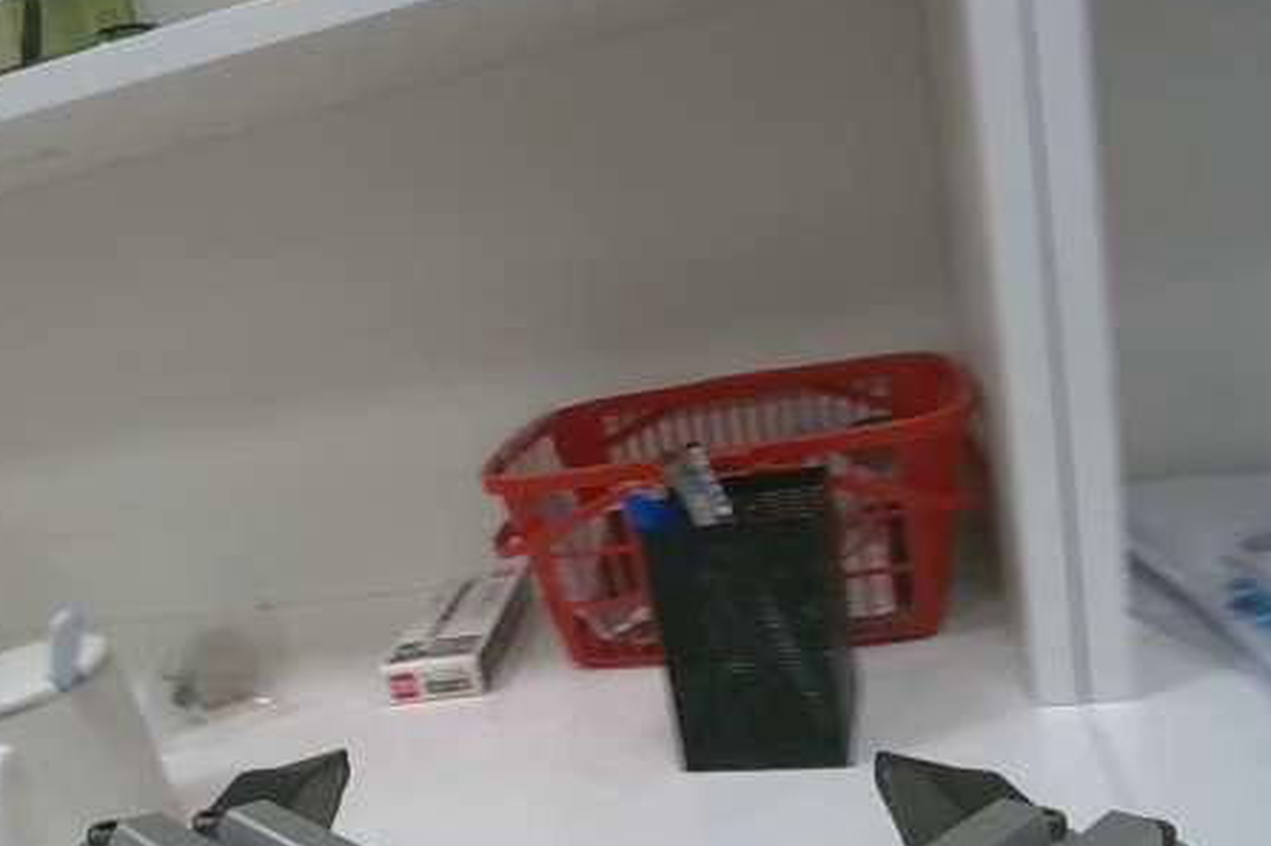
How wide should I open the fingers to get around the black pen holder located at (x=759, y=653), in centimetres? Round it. 7 cm
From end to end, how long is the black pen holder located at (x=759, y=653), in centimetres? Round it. 13 cm
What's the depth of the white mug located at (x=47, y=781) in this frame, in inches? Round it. 18 in
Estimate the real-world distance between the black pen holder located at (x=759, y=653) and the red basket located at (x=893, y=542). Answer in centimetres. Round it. 12 cm
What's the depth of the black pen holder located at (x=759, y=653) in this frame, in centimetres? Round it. 44 cm
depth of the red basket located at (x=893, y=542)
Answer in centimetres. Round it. 52 cm
